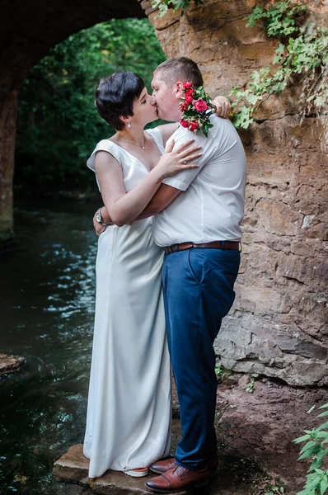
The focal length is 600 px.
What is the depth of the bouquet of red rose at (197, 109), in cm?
260.0
